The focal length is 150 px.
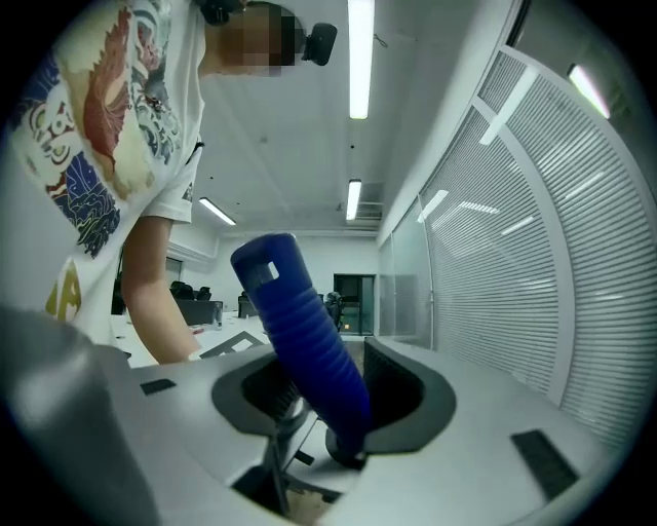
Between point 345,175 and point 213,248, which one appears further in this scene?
point 213,248

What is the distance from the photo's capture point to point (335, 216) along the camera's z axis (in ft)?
14.633

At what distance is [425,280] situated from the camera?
1659mm

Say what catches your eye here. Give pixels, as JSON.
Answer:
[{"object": "grip", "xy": [298, 329]}]

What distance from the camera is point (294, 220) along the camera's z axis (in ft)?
14.842

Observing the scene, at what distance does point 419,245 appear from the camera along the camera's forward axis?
190.3cm

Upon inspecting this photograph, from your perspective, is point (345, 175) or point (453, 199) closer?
point (453, 199)

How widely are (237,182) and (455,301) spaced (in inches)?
181.68

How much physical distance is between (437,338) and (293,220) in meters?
4.445

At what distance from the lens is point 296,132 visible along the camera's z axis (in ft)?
7.049

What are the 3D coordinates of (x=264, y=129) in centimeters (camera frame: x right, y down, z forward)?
(-116.7, -227.7, 204.4)

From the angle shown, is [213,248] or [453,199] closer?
[453,199]

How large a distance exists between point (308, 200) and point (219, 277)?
11.985 feet

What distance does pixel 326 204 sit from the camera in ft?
13.766

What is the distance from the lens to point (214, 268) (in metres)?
4.305

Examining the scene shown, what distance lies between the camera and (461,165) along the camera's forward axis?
0.984 m

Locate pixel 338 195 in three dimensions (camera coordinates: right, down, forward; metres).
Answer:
(0.151, -1.734, 3.815)

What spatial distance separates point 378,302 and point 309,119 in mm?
4355
